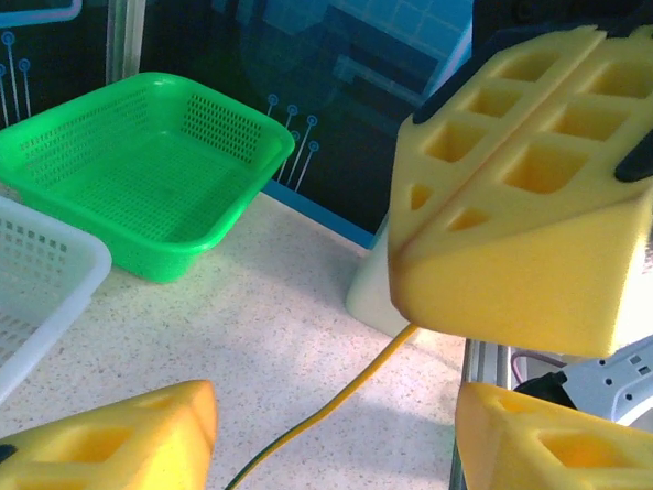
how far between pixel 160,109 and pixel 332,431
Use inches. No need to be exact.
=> Straight line: 22 in.
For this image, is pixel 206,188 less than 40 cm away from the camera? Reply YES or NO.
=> NO
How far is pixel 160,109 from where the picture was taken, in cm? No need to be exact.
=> 70 cm from the camera.
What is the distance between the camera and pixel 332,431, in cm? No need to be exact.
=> The camera is 46 cm from pixel 332,431.
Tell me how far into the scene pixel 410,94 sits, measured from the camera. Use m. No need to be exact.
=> The camera is 0.63 m from pixel 410,94.
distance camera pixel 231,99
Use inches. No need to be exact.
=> It's 28 in away.
